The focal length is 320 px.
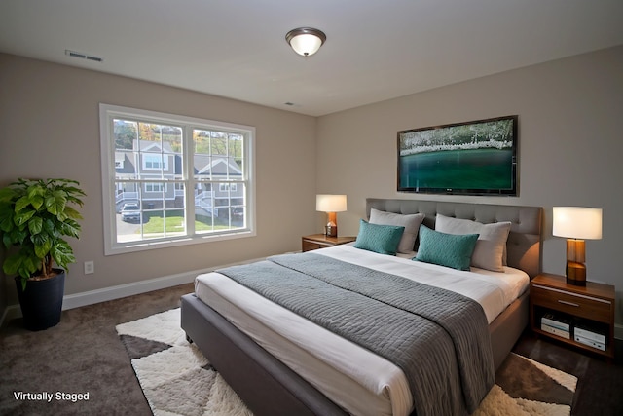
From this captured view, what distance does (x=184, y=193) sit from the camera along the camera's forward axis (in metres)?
4.12

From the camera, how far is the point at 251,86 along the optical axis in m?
3.75

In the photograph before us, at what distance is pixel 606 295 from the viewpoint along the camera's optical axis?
2387 mm

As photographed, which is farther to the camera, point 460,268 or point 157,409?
point 460,268

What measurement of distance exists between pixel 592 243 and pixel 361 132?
2.92 meters

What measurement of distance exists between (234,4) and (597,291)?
339 cm

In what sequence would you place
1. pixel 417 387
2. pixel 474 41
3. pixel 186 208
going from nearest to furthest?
pixel 417 387
pixel 474 41
pixel 186 208

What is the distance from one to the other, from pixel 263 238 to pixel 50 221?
2.64 m

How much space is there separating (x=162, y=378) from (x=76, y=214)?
1.83 metres

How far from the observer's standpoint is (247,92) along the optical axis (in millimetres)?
3996

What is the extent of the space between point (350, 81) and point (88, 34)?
7.99ft

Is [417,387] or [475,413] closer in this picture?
[417,387]

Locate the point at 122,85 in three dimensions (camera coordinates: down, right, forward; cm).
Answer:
(-135, -209, 349)

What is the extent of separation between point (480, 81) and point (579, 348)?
2.65 metres

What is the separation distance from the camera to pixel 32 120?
303 cm

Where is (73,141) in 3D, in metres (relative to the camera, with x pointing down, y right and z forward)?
(-0.68, -2.44, 3.25)

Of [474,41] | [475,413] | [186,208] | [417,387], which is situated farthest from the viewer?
[186,208]

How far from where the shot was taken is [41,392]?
6.68ft

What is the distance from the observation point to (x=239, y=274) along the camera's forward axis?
2582 mm

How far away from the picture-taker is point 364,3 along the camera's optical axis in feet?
6.68

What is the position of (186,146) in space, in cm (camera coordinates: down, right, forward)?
(-79, -161, 408)

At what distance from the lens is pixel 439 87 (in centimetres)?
373

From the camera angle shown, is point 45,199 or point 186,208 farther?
point 186,208
